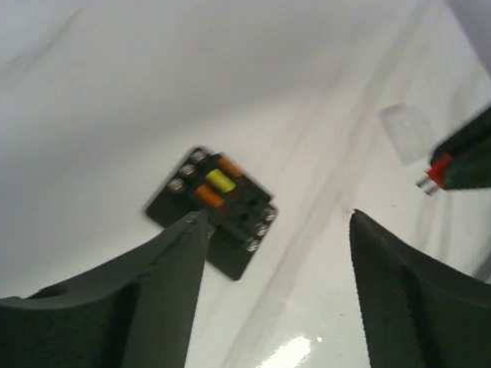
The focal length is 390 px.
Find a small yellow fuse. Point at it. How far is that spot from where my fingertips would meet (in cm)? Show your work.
Where the fingertips would meet: at (262, 216), depth ~ 15.0 cm
Small yellow fuse: at (215, 177), depth ~ 27.8 cm
Ahead = object depth - fingertip depth = 27.8 - 15.0 = 12.8 cm
Right of the fingertips ~ -3.9 cm
Down from the fingertips ~ -1.2 cm
Straight-line distance = sqrt(ahead**2 + right**2 + down**2) = sqrt(12.8**2 + (-3.9)**2 + (-1.2)**2) = 13.4 cm
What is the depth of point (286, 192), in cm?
34.0
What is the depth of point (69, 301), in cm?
6.4
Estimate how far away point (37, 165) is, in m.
0.247
